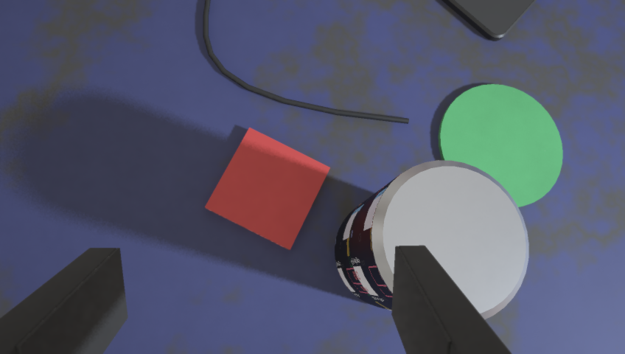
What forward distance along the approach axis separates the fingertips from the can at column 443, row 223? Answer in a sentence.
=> The axial distance from the jaws to the can at column 443, row 223 is 3.0 inches.
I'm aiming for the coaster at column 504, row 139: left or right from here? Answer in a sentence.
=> Aligning the TCP with the coaster at column 504, row 139 requires a shift to the right.
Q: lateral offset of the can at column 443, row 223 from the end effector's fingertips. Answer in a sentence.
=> The TCP must translate sideways to align with the can at column 443, row 223, by 2.9 inches right.
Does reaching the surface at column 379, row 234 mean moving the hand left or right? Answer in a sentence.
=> In this image, the surface at column 379, row 234 sits on the gripper's right.
